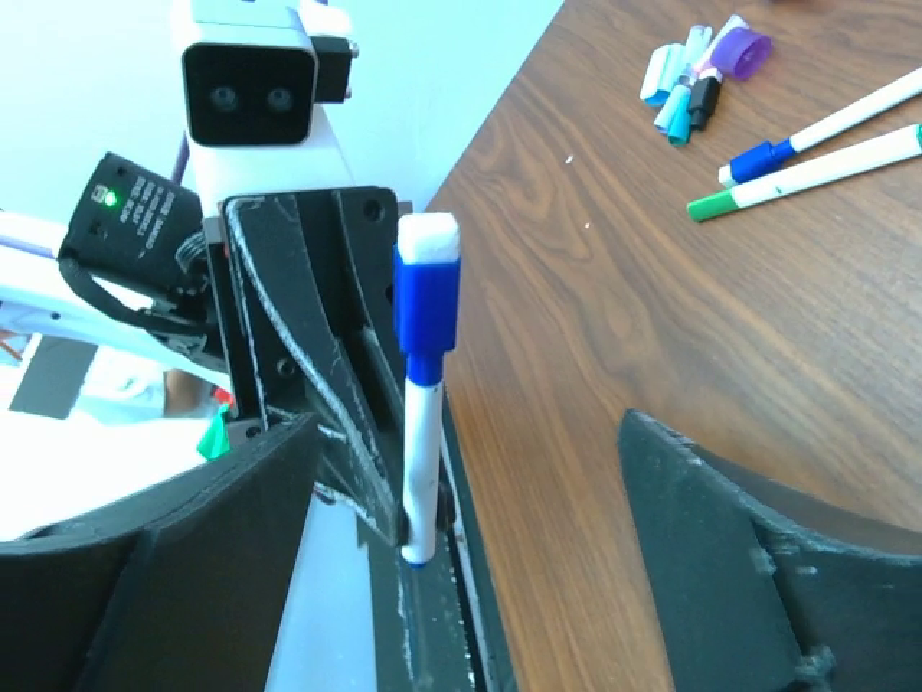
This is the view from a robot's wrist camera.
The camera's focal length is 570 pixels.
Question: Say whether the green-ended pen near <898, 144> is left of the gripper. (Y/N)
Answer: N

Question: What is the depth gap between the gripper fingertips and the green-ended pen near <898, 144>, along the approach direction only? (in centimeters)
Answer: approx. 15.5 centimeters

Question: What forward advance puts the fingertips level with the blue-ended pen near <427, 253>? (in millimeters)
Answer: approx. 6 millimeters

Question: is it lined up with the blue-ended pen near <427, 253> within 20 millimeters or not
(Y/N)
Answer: N

